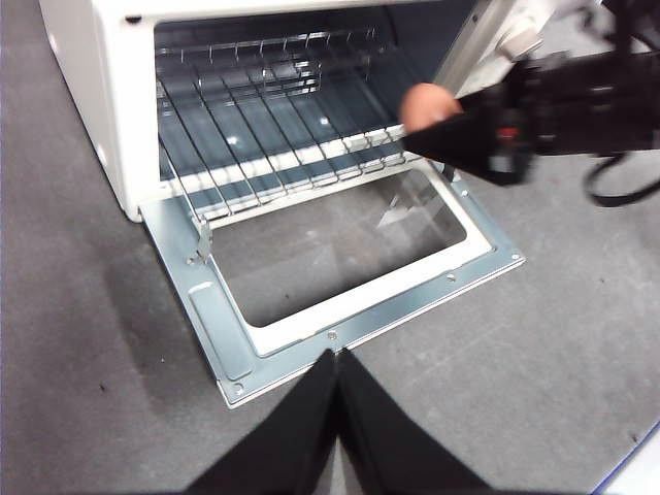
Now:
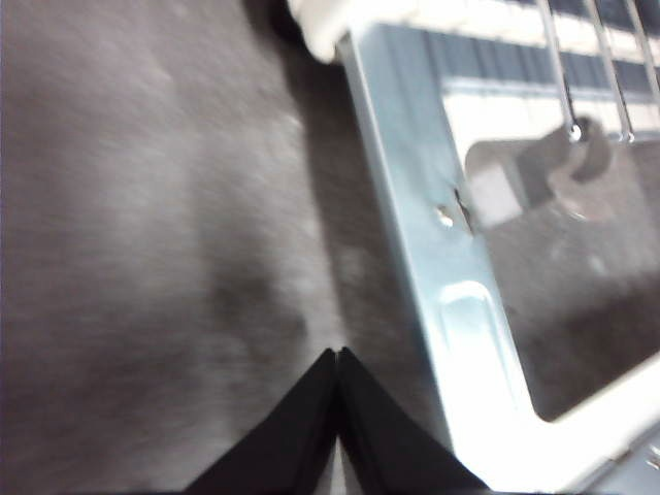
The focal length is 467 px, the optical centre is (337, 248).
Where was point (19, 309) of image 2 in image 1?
[49, 338]
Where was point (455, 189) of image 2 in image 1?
[196, 250]
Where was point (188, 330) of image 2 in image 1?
[112, 334]
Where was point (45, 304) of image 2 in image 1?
[58, 335]
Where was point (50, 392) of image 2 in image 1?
[63, 362]
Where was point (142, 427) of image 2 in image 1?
[98, 369]
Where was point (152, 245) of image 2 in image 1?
[94, 308]
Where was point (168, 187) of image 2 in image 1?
[98, 286]
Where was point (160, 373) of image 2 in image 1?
[102, 351]
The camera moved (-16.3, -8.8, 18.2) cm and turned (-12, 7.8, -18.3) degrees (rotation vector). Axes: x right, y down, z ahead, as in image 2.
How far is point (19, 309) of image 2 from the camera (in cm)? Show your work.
Same point in image 1: (49, 338)
Lens distortion: small
Without the rotation = (49, 338) rotated by (12, -7.8, 18.3) degrees = (-47, 129)
Disparity in y = 129 − 309 = -180 px
Pixels from centre = 129 − 248 = -119 px
Depth = (focal length × move down − pixels from centre × move ahead) / disparity = (467 × (-8.8) − (-119) × 18.2) / (-180) = (-4109.6 − (-2165.8)) / (-180) = -1943.8 / (-180) = 10.8 cm
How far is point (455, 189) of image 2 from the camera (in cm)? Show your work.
Same point in image 1: (196, 250)
Lens distortion: small
Without the rotation = (196, 250) rotated by (12, -7.8, 18.3) degrees = (142, 90)
Disparity in x = 142 − 455 = -313 px
Pixels from centre = 142 − 337 = -195 px
Depth = (focal length × move right − pixels from centre × move ahead) / disparity = (467 × (-16.3) − (-195) × 18.2) / (-313) = (-7612.1 − (-3549)) / (-313) = -4063.1 / (-313) = 13.0 cm
